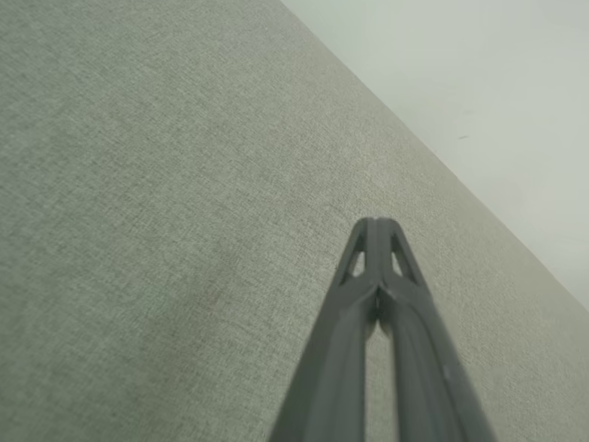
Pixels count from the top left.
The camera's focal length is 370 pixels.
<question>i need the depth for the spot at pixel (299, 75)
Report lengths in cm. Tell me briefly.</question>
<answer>It's about 30.8 cm away.</answer>
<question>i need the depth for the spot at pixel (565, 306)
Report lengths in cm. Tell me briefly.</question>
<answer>It's about 44.2 cm away.</answer>
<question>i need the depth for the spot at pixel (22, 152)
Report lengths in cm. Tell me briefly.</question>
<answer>It's about 15.7 cm away.</answer>
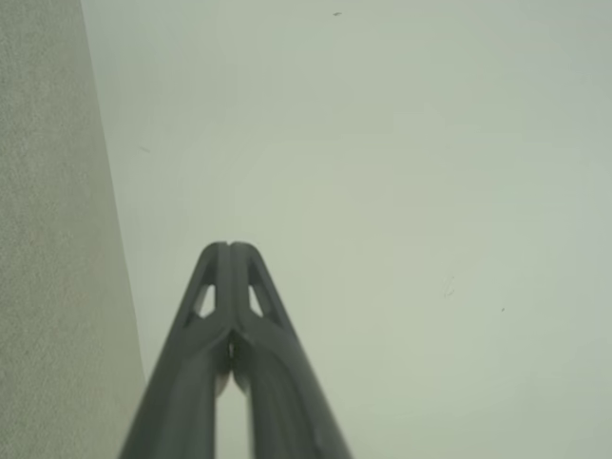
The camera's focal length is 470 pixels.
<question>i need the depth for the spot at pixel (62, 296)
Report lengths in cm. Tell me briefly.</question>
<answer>It's about 28.5 cm away.</answer>
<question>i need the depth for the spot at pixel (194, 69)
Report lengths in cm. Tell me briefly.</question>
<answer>It's about 50.7 cm away.</answer>
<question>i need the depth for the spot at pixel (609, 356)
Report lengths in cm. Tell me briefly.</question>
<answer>It's about 74.4 cm away.</answer>
